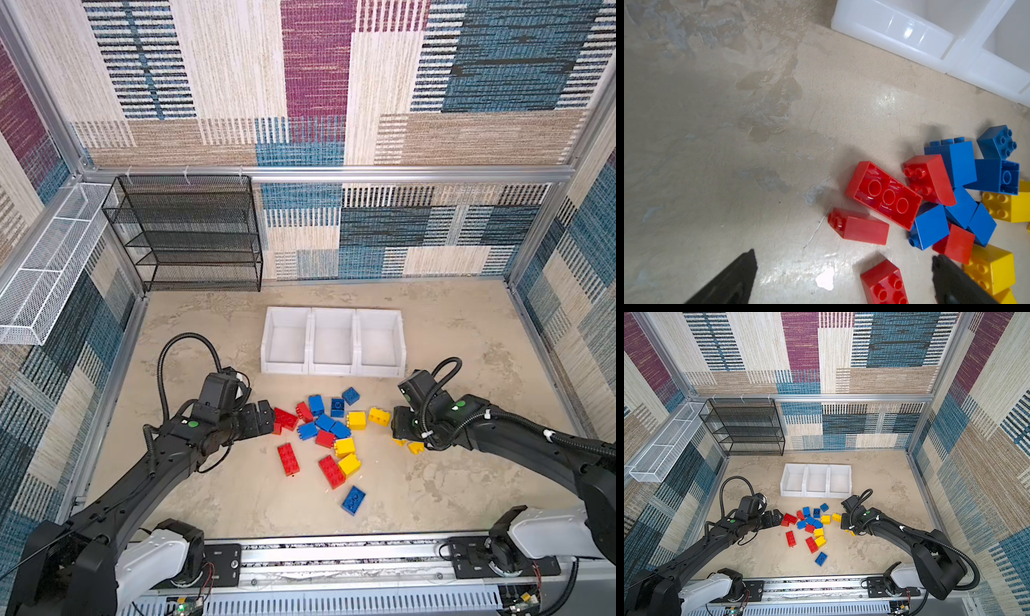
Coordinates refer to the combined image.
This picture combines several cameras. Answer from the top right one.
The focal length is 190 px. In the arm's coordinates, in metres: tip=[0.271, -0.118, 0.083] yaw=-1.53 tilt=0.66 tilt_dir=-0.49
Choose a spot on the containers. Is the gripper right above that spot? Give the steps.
Containers: pixel (964, 47)
Going straight down, the gripper lands at: (813, 230)
Offset right in the picture ≈ 0.122 m
Offset up in the picture ≈ 0.148 m
Picture right, in the arm's axes = (cos(yaw), sin(yaw)) = (cos(-1.53), sin(-1.53)) = (0.041, -0.999)
Picture up, in the arm's axes = (-sin(yaw), cos(yaw)) = (0.999, 0.041)
Move = offset right × picture right + offset up × picture up = 0.122 × (0.041, -0.999) + 0.148 × (0.999, 0.041) = (0.153, -0.116) m
Target = tip + move = (0.271, -0.118) + (0.153, -0.116) = (0.424, -0.234) m
Distance to move = √(0.153² + (-0.116)²) = 0.192 m
Lined up (within 0.02 m)? 0.192 ≥ 0.02, so no
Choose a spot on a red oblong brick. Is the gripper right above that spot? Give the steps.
Red oblong brick: pixel (888, 295)
Going straight down, the gripper lands at: (813, 230)
Offset right in the picture ≈ 0.063 m
Offset up in the picture ≈ -0.055 m
Picture right, in the arm's axes = (cos(yaw), sin(yaw)) = (cos(-1.53), sin(-1.53)) = (0.041, -0.999)
Picture up, in the arm's axes = (-sin(yaw), cos(yaw)) = (0.999, 0.041)
Move = offset right × picture right + offset up × picture up = 0.063 × (0.041, -0.999) + (-0.055) × (0.999, 0.041) = (-0.052, -0.065) m
Target = tip + move = (0.271, -0.118) + (-0.052, -0.065) = (0.219, -0.183) m
Distance to move = √((-0.052)² + (-0.065)²) = 0.083 m
Lined up (within 0.02 m)? 0.083 ≥ 0.02, so no
